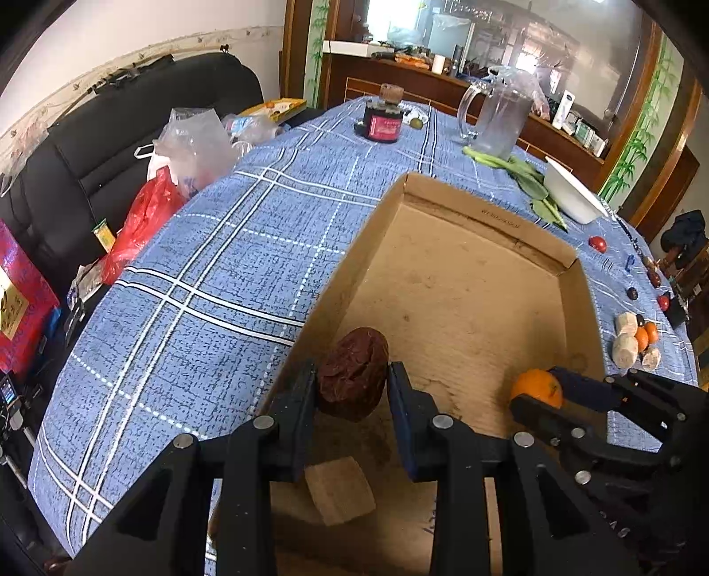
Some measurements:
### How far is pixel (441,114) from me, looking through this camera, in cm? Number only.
49.9

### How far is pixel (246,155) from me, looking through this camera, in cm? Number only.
27.8

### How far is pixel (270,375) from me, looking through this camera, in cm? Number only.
14.8

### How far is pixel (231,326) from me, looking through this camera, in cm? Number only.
16.1

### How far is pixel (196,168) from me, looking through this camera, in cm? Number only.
51.4

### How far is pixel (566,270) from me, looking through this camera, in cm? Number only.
22.7

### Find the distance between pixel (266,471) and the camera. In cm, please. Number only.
6.2

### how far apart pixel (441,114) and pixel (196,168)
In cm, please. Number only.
58.6

